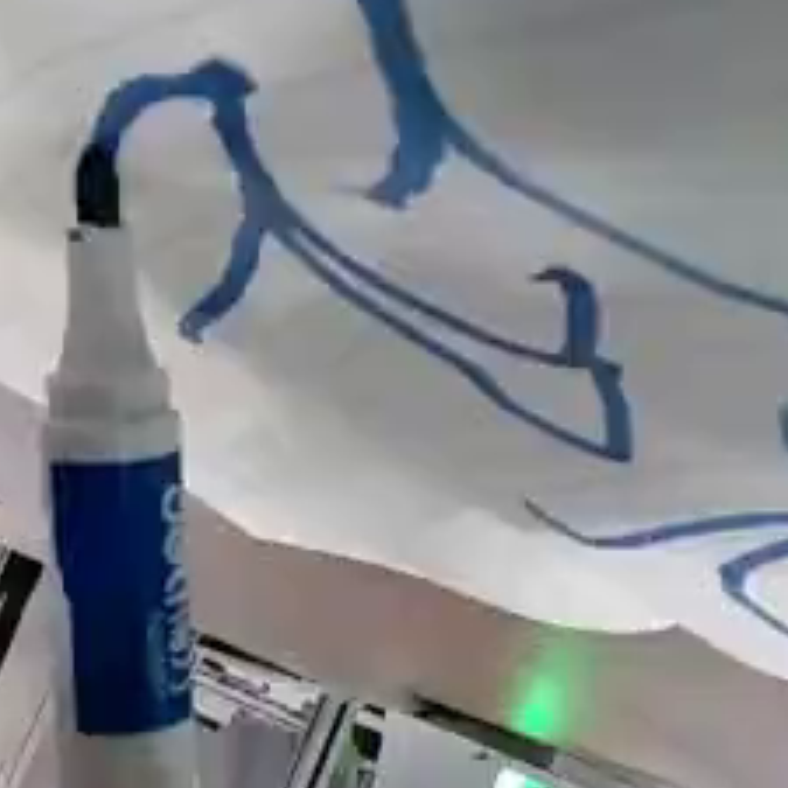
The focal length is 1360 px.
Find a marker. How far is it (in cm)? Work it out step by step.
Location: (113, 425)
Opposite edges: (65, 719), (191, 713)
Size in the image = √((191 - 65)² + (719 - 713)²) = 126 px
Actual size ≈ 1.2 cm
Distance = focal length × actual size / size in the image = 1360 × 1.2 / 126 = 13.0 cm
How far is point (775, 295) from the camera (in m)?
0.101
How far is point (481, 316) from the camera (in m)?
0.129
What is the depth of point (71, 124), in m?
0.125
